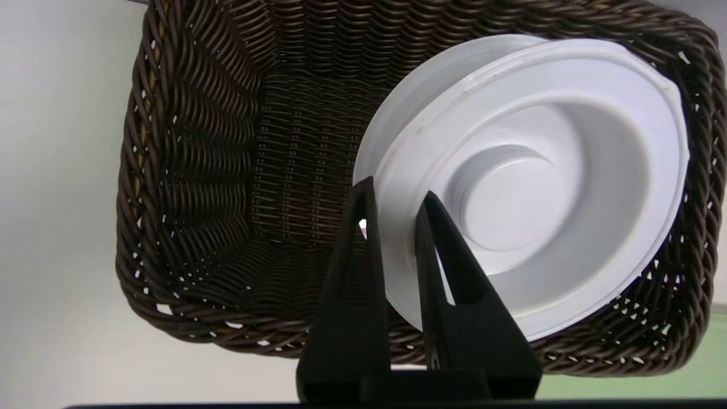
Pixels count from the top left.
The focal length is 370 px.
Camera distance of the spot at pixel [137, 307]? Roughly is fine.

15 centimeters.

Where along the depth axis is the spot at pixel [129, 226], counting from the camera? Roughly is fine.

16 centimeters.

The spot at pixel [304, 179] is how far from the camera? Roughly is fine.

26 centimeters.

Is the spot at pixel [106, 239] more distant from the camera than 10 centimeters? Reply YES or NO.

YES.

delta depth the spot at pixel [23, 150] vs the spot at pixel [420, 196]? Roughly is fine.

11 centimeters.

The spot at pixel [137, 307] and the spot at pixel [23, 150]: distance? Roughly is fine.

18 centimeters.

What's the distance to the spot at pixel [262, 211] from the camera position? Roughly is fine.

25 centimeters.

